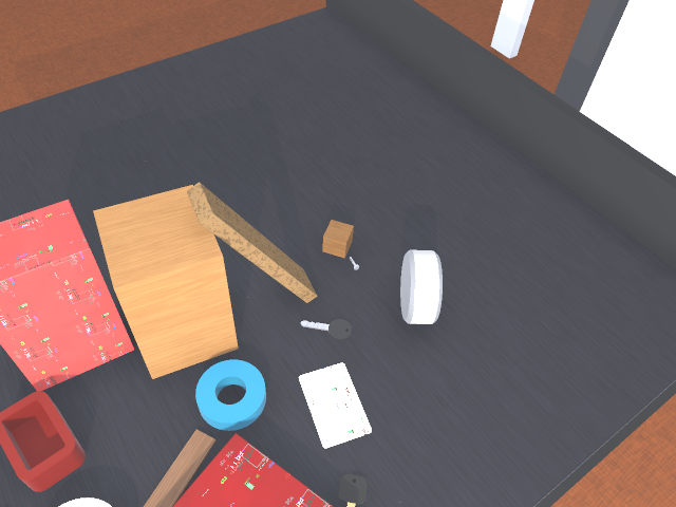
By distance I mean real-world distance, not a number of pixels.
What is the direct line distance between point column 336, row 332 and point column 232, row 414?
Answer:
approx. 15 cm
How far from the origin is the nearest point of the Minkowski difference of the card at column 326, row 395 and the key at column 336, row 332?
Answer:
approx. 3 cm
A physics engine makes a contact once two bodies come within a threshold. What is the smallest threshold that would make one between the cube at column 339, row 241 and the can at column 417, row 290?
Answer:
approx. 8 cm
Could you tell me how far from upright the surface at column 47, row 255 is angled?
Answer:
approx. 90 degrees
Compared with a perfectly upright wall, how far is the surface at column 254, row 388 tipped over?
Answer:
approx. 90 degrees
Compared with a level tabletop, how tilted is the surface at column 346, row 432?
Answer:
approx. 0 degrees
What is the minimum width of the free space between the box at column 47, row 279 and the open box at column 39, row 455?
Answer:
approx. 2 cm
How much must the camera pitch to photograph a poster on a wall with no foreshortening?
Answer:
approx. 51 degrees
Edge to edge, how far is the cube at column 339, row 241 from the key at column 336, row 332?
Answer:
approx. 9 cm
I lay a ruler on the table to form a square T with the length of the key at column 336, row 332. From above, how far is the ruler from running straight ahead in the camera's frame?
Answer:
approx. 1 degree
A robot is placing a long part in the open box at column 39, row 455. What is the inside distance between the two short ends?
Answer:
approx. 6 cm
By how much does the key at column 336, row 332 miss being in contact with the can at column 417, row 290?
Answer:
approx. 6 cm
